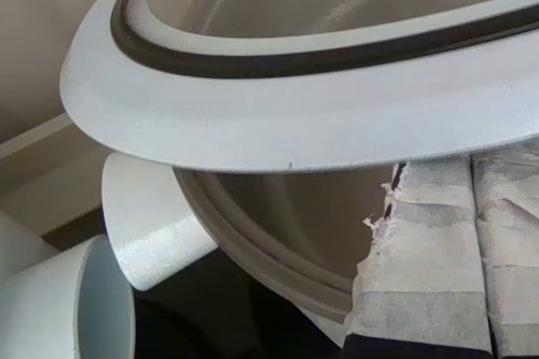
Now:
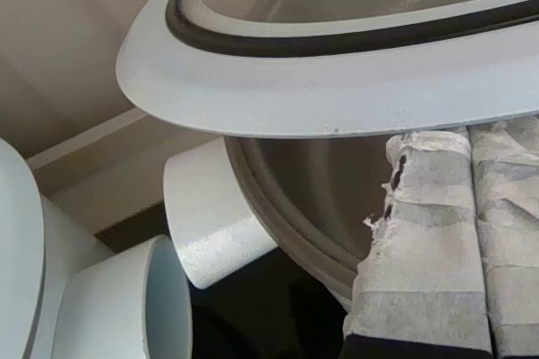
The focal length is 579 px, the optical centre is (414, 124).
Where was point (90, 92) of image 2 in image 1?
[40, 86]
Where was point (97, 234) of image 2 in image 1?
[43, 236]
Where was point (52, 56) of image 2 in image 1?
out of view
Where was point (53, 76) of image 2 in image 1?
out of view
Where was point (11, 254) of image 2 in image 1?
out of view
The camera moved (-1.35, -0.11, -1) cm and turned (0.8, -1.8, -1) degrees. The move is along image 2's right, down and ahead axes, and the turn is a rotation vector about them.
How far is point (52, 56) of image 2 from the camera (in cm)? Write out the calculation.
In image 1: out of view, so can't triangulate
Depth by eye ≈ 40.6 cm
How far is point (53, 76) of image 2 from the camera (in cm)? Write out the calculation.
In image 1: out of view, so can't triangulate
Depth by eye ≈ 41.4 cm
